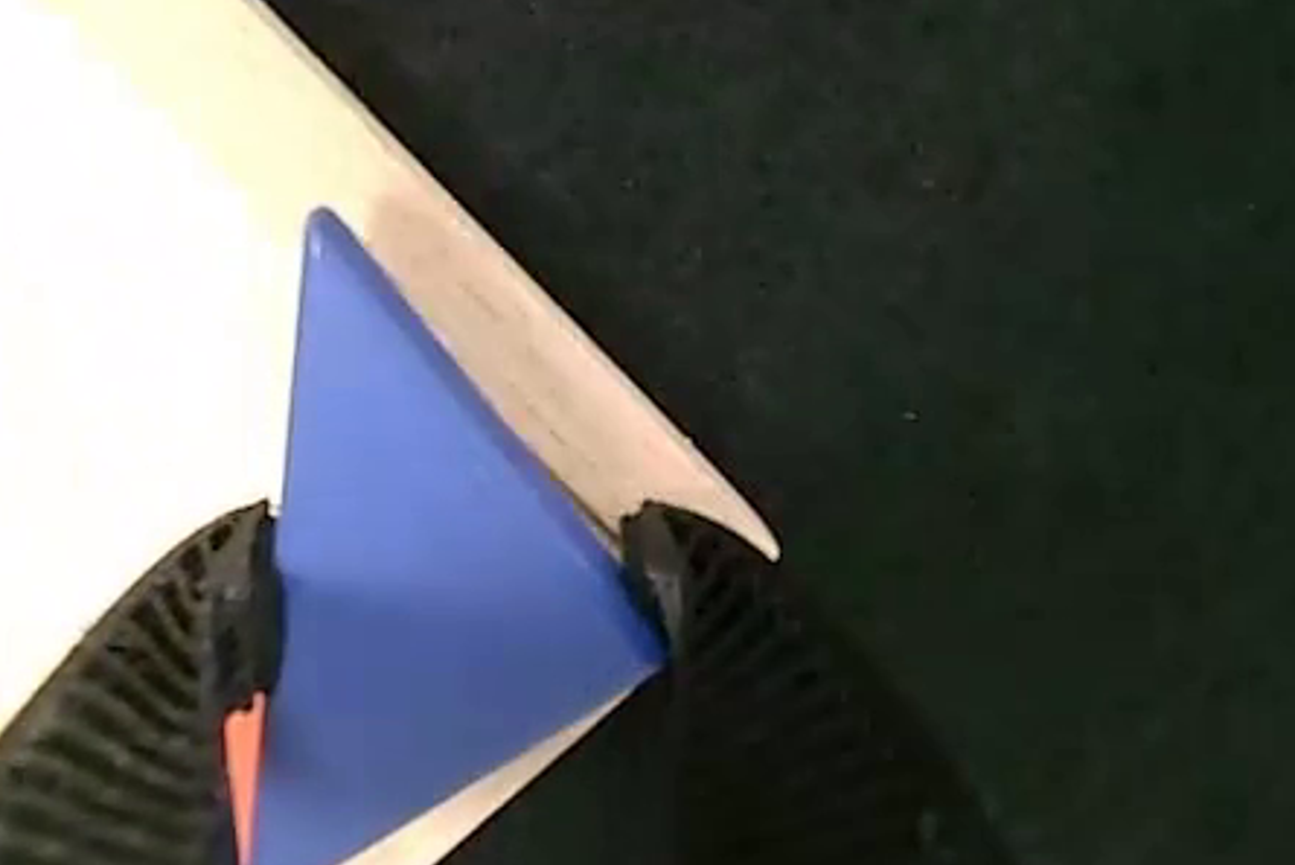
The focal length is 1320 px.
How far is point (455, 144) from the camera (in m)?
0.126
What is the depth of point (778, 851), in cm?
8.7
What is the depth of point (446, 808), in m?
0.145
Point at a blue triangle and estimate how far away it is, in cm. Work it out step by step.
Position in the image: (464, 618)
Endpoints: (278, 558), (620, 584)
Size in pixels = sqrt((620 - 278)**2 + (584 - 558)**2) = 343 px
True size ~ 3.2 cm
Depth = focal length * true size / size in pixels = 1320 * 3.2 / 343 = 12.3 cm
